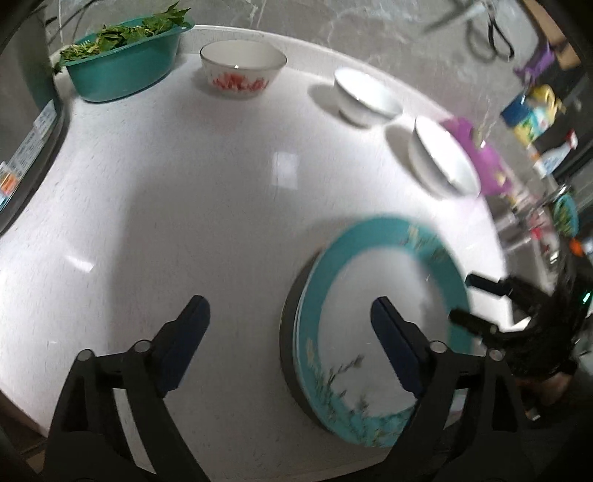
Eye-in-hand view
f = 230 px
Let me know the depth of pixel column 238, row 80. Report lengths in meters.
0.220 m
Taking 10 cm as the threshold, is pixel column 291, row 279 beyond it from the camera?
yes
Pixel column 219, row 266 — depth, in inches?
7.1 in
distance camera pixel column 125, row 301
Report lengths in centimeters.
14.5 cm
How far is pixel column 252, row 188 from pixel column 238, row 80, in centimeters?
14.3 cm
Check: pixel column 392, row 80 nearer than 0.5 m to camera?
yes
